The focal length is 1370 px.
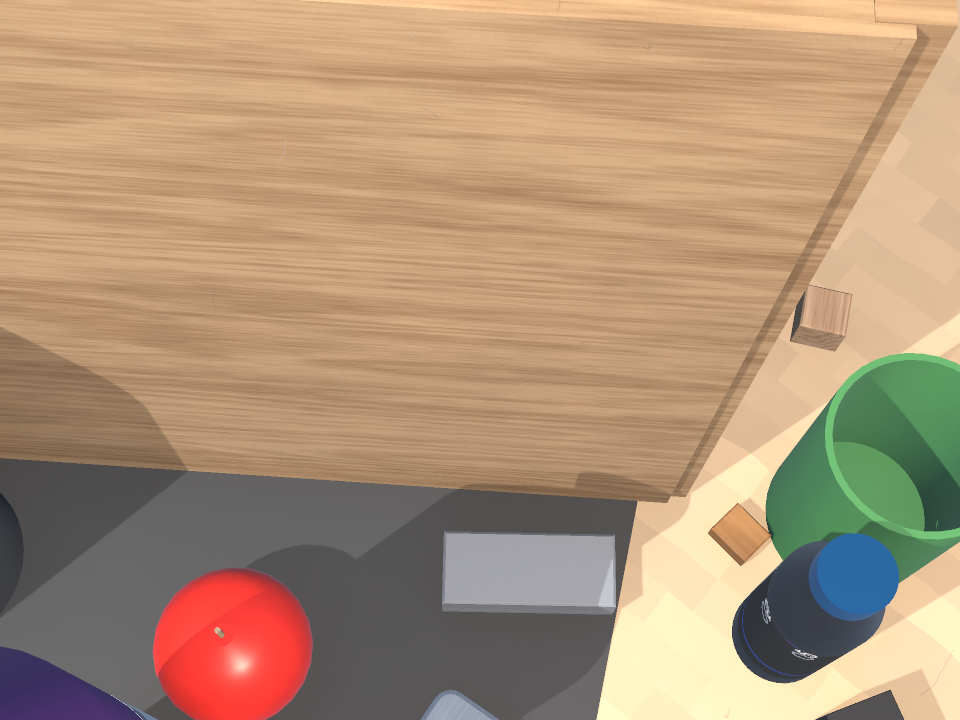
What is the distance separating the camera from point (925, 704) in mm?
616

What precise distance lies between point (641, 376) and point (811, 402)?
203 millimetres

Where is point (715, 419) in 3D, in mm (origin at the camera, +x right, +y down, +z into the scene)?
(93, 23, 541)

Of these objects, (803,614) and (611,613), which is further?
(611,613)

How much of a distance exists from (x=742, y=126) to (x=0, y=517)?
412 millimetres

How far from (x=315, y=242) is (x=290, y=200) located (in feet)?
0.09

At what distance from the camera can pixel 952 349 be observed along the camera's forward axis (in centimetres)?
67.7

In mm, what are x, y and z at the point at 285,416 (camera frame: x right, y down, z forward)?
(-80, 23, 562)

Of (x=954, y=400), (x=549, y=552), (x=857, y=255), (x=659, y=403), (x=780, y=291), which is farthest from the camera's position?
(x=857, y=255)

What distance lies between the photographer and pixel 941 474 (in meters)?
0.61

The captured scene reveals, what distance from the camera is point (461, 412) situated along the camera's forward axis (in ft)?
1.78

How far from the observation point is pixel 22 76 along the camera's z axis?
329 millimetres

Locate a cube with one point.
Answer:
[821,318]

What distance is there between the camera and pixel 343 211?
0.38 metres

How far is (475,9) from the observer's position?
11.50 inches

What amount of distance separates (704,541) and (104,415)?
277 millimetres

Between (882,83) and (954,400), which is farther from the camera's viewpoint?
(954,400)

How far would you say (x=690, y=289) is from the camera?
41.8cm
